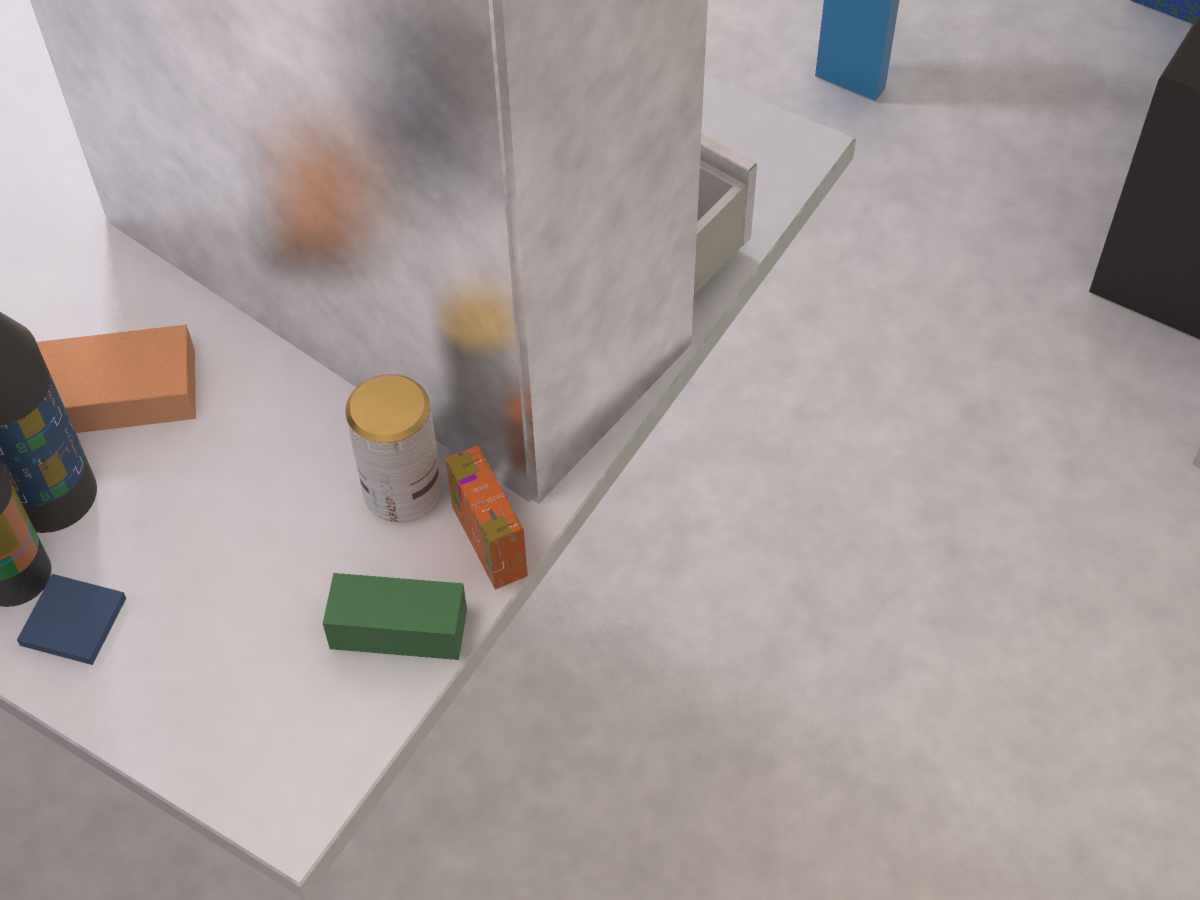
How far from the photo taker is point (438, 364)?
142.7cm

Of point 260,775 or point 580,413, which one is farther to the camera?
point 580,413

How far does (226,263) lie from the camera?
1563 millimetres

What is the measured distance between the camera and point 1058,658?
2.266m

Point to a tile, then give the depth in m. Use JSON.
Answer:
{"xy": [72, 619], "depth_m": 1.423}

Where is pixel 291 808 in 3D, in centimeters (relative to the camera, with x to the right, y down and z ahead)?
(-22.9, 26.7, 134.0)

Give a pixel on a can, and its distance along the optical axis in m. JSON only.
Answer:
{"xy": [394, 447], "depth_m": 1.392}

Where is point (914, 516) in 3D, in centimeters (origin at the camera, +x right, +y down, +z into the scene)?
(41.7, 8.8, 238.9)

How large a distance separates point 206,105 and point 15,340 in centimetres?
23.0

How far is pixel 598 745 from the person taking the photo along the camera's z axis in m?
2.205

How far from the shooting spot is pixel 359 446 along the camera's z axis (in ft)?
4.607

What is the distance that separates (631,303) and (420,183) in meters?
0.246

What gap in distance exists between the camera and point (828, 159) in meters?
1.711

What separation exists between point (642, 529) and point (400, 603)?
39.87 inches

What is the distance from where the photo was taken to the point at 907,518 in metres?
2.387

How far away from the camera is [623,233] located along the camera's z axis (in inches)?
53.25

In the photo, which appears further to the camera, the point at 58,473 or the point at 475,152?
the point at 58,473

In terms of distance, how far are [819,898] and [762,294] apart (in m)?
0.909

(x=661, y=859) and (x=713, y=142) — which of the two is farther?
(x=661, y=859)
